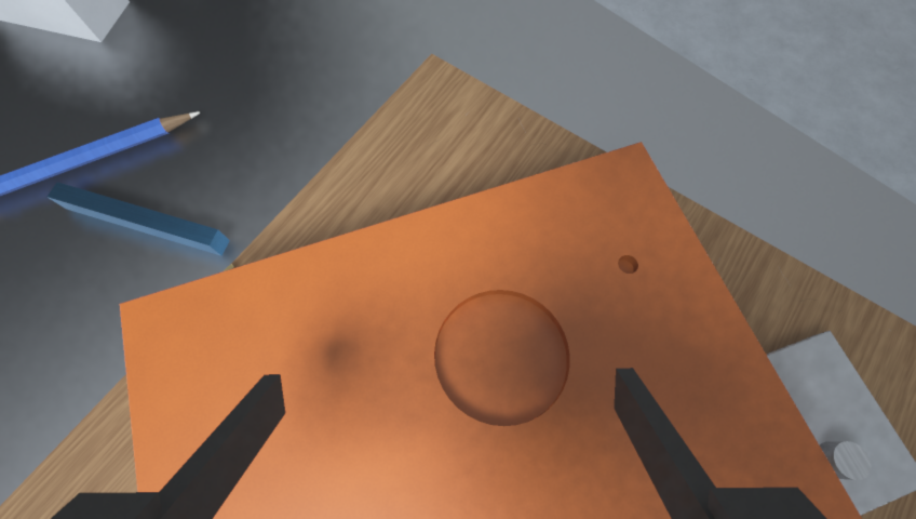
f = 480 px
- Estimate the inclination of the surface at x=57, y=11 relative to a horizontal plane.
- 90°.
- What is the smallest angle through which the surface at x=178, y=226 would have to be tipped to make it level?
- 0°.
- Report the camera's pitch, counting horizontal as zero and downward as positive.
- 68°.
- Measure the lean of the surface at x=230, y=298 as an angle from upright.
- 90°.
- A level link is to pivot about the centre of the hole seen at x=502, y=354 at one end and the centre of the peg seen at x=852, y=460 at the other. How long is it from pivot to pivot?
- 0.159 m.
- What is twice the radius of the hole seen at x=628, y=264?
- 0.008 m.
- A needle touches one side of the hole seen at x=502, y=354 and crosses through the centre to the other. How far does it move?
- 0.049 m.
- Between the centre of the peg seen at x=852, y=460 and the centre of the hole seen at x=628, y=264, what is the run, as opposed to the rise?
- 0.127 m.
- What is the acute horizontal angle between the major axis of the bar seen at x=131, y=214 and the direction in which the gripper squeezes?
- 18°.
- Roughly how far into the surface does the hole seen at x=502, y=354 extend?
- 0.005 m.
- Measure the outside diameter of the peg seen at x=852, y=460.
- 0.016 m.
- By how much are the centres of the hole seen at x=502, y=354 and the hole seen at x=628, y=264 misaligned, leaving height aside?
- 0.061 m.
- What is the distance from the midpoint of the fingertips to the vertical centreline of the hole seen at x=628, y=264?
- 0.086 m.
